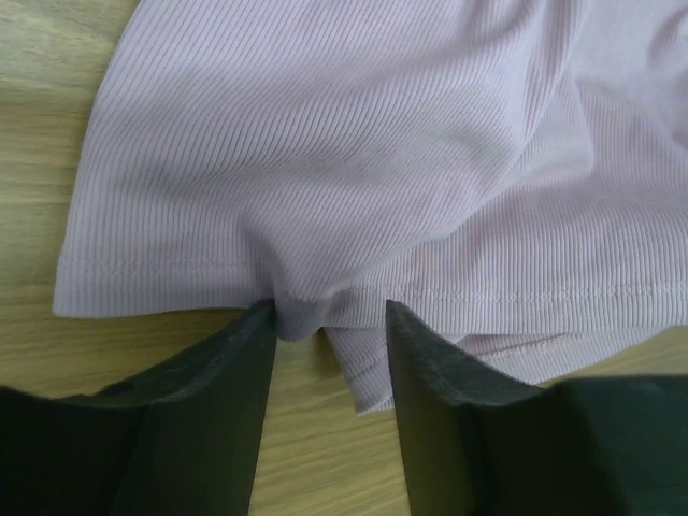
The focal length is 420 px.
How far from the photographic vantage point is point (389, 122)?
13.7cm

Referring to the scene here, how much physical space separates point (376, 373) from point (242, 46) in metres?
0.121

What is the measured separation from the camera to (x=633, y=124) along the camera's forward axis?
0.204 meters

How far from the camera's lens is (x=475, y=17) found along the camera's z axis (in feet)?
0.476

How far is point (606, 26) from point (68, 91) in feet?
0.688

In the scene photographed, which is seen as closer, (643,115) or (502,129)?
(502,129)

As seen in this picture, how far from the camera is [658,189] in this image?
201 millimetres

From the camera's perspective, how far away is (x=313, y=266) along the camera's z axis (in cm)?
14.1

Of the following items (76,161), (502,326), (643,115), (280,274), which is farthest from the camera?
(643,115)

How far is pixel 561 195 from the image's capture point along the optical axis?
0.186 m

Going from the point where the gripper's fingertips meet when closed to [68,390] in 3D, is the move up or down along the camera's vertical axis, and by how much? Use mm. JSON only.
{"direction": "down", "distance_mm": 24}

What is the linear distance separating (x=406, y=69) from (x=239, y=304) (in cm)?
9.6

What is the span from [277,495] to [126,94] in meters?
0.171

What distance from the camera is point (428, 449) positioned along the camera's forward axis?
0.251 ft

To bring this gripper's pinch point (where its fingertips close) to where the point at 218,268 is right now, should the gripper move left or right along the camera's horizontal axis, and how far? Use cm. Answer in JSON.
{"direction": "left", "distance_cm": 3.6}

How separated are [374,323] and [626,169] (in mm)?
147

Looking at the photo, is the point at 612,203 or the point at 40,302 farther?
the point at 612,203

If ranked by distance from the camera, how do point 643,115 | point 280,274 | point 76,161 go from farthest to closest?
1. point 643,115
2. point 280,274
3. point 76,161

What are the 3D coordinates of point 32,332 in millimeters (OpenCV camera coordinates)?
(-91, 20, 121)

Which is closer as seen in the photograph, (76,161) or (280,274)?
(76,161)

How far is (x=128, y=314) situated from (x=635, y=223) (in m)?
0.203

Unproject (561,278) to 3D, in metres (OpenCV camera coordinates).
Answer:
(0.090, 0.006, 0.174)

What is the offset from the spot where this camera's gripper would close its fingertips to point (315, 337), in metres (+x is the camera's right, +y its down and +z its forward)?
(-0.007, 0.013, 0.021)

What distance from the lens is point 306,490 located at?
0.645 feet

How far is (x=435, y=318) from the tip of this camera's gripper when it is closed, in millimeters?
45

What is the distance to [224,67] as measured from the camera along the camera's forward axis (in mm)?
120

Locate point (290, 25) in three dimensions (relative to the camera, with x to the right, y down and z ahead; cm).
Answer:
(-1.7, -7.1, 12.4)
